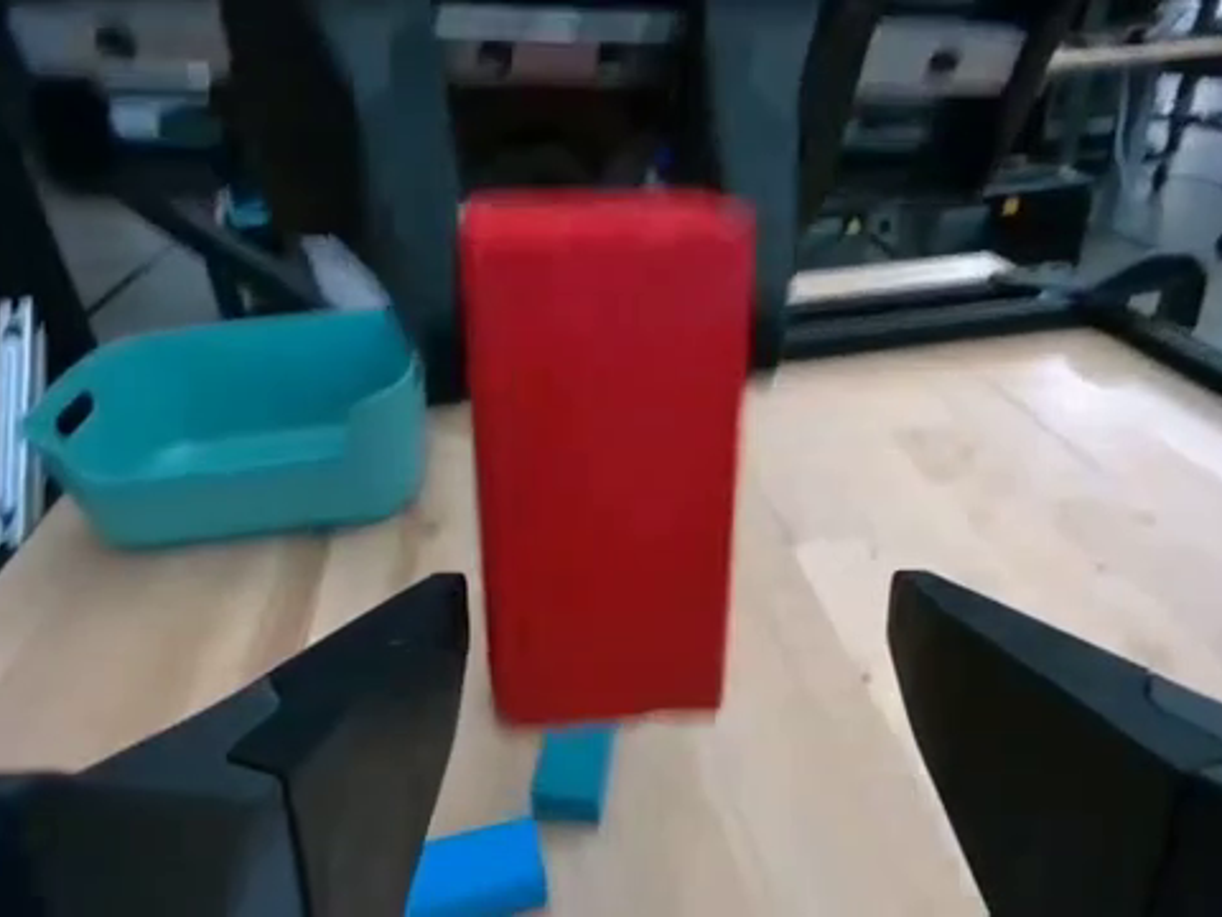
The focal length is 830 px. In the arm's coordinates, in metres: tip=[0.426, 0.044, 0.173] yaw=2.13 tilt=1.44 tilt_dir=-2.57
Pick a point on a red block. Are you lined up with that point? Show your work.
Red block: pixel (607, 276)
Where the gripper would land if it went straight down: (677, 605)
Error right in the picture ≈ -0.004 m
Error up in the picture ≈ -0.005 m, ignoring height (the point only appears above the landing spot because of the viewpoint)
Picture right, in the arm's axes = (cos(yaw), sin(yaw)) = (cos(2.13), sin(2.13)) = (-0.531, 0.848)
Picture up, in the arm's axes = (-sin(yaw), cos(yaw)) = (-0.848, -0.531)
Move = error right * picture right + error up * picture up = -0.004 * (-0.531, 0.848) + (-0.005) * (-0.848, -0.531) = (0.006, -0.001) m
Target = tip + move = (0.426, 0.044) + (0.006, -0.001) = (0.432, 0.043) m
Distance to move = sqrt(0.006^2 + (-0.001)^2) = 0.006 m
Lined up (within 0.02 m)? 0.006 < 0.02, so yes
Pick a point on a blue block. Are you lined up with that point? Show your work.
Blue block: pixel (574, 762)
Where the gripper would land if it went straight down: (677, 605)
Error right in the picture ≈ -0.039 m
Error up in the picture ≈ 0.124 m, ignoring height (the point only appears below the landing spot because of the viewpoint)
Picture right, in the arm's axes = (cos(yaw), sin(yaw)) = (cos(2.13), sin(2.13)) = (-0.531, 0.848)
Picture up, in the arm's axes = (-sin(yaw), cos(yaw)) = (-0.848, -0.531)
Move = error right * picture right + error up * picture up = -0.039 * (-0.531, 0.848) + 0.124 * (-0.848, -0.531) = (-0.084, -0.099) m
Target = tip + move = (0.426, 0.044) + (-0.084, -0.099) = (0.342, -0.055) m
Distance to move = sqrt((-0.084)^2 + (-0.099)^2) = 0.130 m
Lined up (within 0.02 m)? 0.130 >= 0.02, so no
